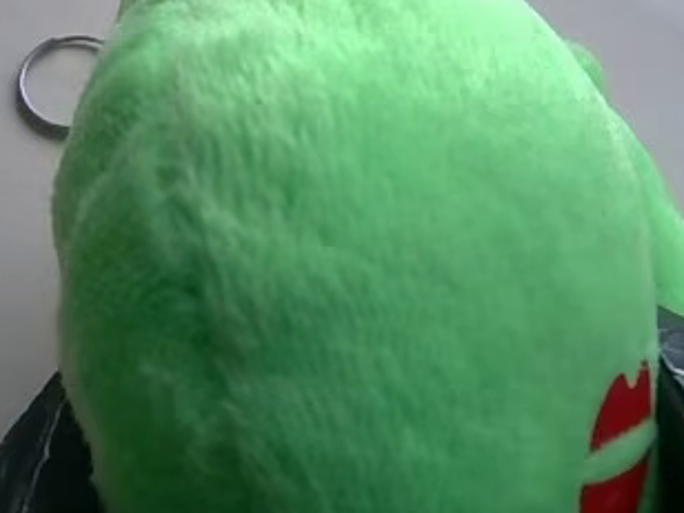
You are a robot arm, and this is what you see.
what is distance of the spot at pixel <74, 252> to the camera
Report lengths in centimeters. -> around 6.3 cm
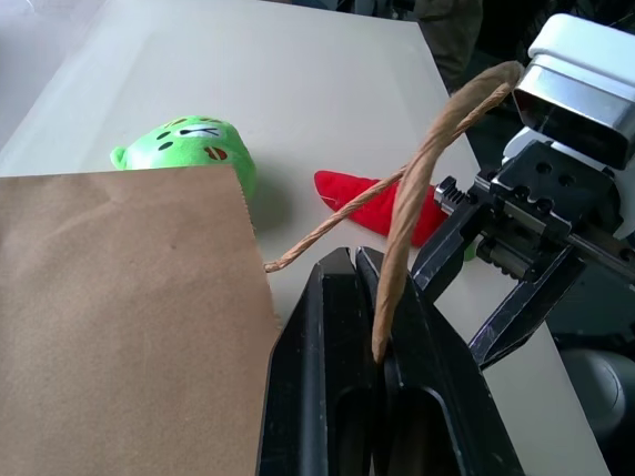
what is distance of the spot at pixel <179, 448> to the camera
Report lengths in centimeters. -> around 10.6 cm
